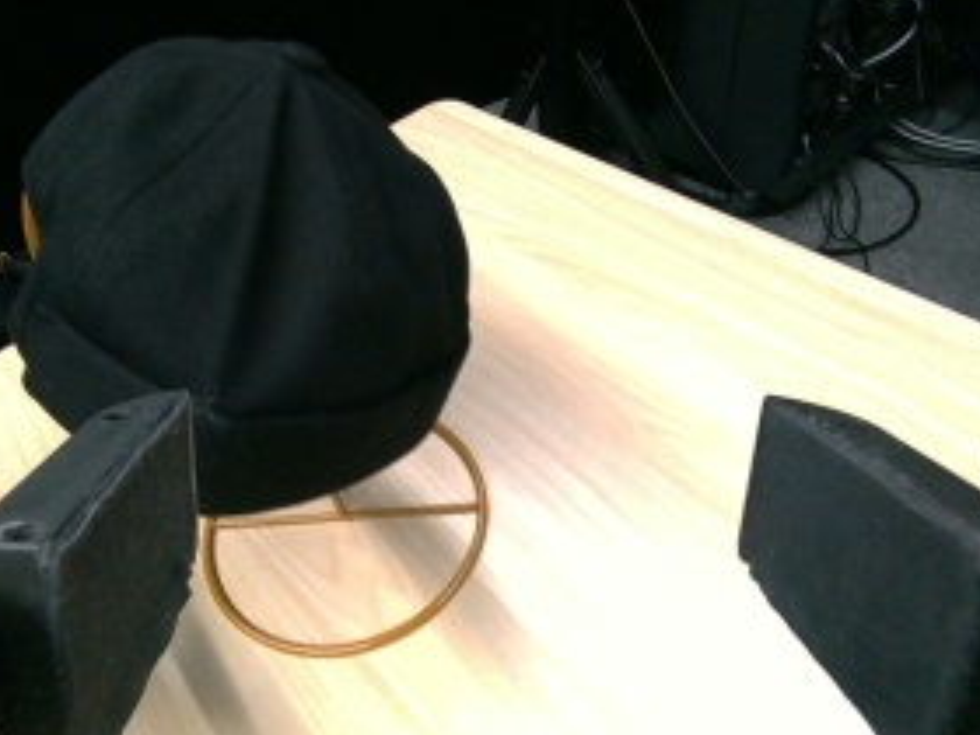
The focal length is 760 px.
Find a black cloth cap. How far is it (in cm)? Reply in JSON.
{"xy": [250, 278], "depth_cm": 21.5}
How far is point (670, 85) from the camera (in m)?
1.43
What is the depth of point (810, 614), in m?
0.09
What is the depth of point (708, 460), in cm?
40.1
